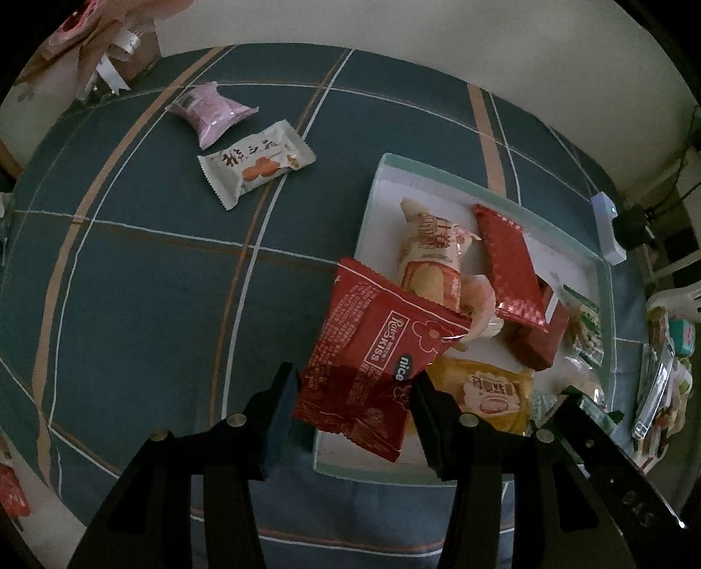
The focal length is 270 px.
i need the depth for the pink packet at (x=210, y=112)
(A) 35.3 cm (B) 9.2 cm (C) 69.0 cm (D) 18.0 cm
(D)
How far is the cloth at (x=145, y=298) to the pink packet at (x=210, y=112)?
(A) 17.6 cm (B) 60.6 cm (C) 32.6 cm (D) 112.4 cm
(A)
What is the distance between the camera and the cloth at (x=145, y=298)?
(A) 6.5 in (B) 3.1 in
(A)
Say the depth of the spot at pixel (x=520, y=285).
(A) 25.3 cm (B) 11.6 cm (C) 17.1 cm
(C)
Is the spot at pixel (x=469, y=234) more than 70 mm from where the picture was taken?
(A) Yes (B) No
(A)
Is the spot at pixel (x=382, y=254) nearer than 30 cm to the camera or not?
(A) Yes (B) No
(A)
